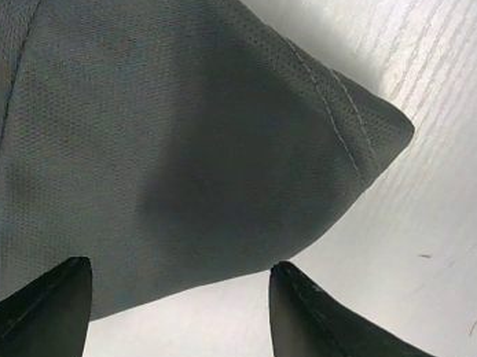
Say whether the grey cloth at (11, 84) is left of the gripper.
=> yes
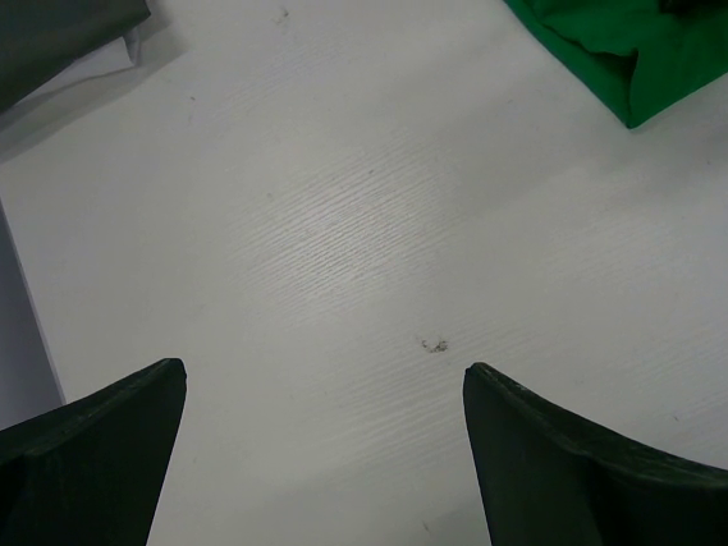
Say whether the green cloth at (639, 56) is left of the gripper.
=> no
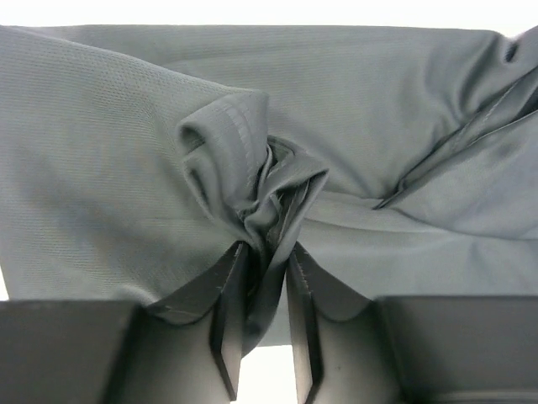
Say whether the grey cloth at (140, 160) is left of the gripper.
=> yes
